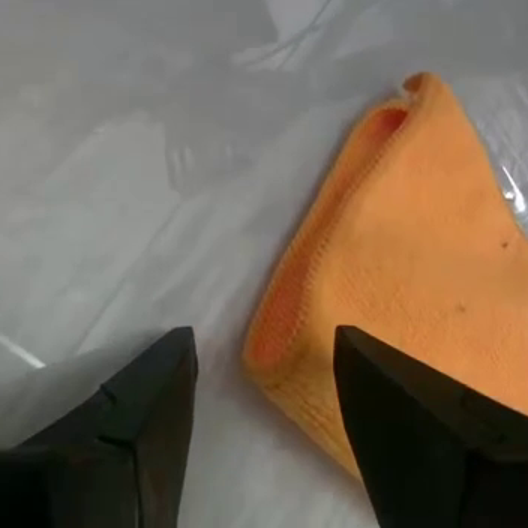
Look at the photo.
Would the gripper still be short of the towel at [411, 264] after advancing 4 inches in the direction it points? (yes/no)
Answer: No
Lateral offset direction of the towel relative to the TCP: left or right?
Answer: Right
